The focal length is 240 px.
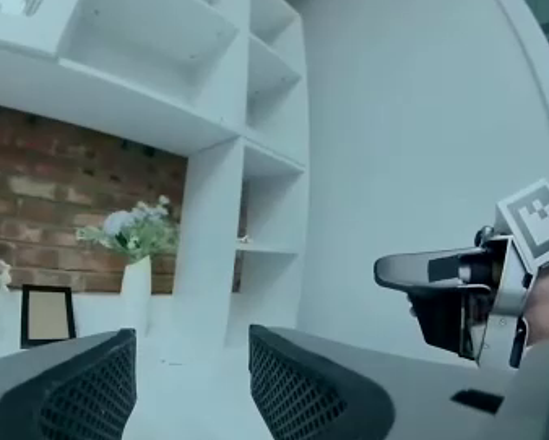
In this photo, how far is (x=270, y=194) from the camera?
2.684ft

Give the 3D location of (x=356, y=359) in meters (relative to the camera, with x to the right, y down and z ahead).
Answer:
(0.031, 0.049, 0.085)

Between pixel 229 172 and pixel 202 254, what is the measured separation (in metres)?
0.21

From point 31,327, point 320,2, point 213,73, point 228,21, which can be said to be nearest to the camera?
point 31,327

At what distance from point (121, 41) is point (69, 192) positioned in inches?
18.31

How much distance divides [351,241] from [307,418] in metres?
0.93

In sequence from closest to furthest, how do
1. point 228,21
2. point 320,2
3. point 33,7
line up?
point 33,7 → point 228,21 → point 320,2

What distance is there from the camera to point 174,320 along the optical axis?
61.0 centimetres

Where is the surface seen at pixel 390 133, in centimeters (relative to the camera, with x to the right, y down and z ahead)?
(44.5, -30.9, 91.3)

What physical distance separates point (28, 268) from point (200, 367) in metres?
0.47

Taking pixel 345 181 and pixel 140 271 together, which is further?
pixel 345 181

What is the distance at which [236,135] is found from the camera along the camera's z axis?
54.4cm

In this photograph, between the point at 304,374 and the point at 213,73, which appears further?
the point at 213,73

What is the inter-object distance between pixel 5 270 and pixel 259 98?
0.95m

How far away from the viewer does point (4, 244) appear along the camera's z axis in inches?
13.36

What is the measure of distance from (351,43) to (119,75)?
103.7cm

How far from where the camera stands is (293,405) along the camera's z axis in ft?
0.28

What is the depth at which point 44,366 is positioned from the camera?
5.1cm

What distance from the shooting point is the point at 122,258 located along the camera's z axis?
23.13 inches

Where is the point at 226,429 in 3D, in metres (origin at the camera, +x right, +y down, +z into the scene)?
(-0.043, 0.284, 0.277)

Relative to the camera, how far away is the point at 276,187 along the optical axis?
805 millimetres

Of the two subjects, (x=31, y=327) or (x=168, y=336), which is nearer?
(x=31, y=327)

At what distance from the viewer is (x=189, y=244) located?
619 mm
